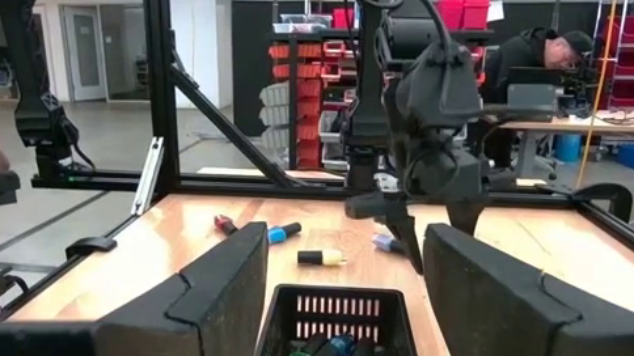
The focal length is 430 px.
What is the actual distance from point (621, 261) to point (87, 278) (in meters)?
0.678

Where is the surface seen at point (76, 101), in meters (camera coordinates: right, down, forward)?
(-2.985, -0.951, 5.083)

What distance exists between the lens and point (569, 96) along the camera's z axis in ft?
8.477

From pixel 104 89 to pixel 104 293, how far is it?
5.384 meters

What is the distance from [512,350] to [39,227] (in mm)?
3340

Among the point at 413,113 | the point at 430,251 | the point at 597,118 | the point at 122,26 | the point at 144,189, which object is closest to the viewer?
the point at 430,251

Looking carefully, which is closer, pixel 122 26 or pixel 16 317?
pixel 16 317

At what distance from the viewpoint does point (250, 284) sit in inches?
3.28

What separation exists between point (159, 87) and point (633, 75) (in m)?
3.937

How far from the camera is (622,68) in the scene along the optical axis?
3.439 metres

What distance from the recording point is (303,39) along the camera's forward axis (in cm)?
259.2

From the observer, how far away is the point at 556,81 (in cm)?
221.2

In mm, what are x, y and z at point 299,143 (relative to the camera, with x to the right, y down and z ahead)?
(-120, -231, 2799)

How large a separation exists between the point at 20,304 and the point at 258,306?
47.5 cm

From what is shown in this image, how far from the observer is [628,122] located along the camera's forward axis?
7.470 feet

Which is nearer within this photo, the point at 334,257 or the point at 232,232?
the point at 334,257

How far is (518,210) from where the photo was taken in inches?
29.32

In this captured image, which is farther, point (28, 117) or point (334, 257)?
point (28, 117)

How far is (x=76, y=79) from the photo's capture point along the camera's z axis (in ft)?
16.418

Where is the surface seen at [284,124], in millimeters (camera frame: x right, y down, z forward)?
(-225, -368, 2917)

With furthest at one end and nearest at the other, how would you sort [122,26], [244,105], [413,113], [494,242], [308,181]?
1. [122,26]
2. [244,105]
3. [308,181]
4. [494,242]
5. [413,113]

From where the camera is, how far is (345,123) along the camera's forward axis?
2.385ft

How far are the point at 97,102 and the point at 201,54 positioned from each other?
5.040 ft
